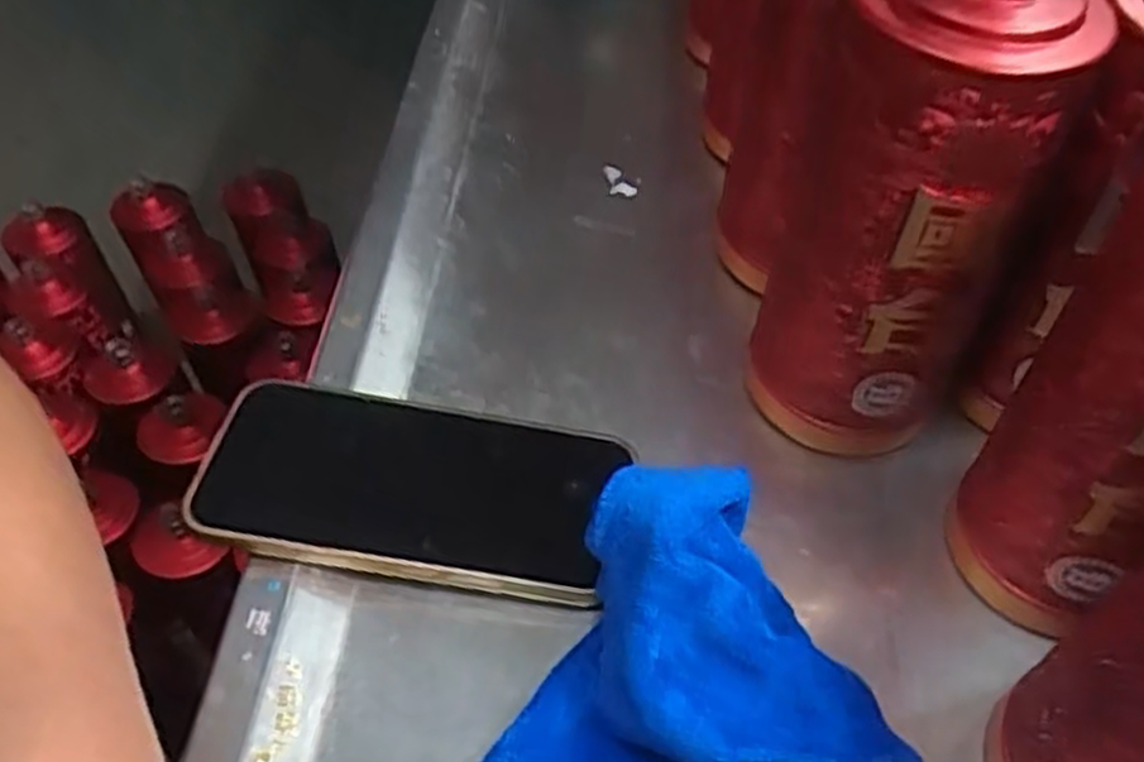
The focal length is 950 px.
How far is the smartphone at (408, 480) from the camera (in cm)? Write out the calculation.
Edges: (186, 494), (598, 567)
Physical size parallel to the image plane ≈ 16.1 cm
Size in the image = √((598 - 186)² + (567 - 494)²) = 418 px
Distance = focal length · physical size / size in the image = 950 · 16.1 / 418 = 36.6 cm
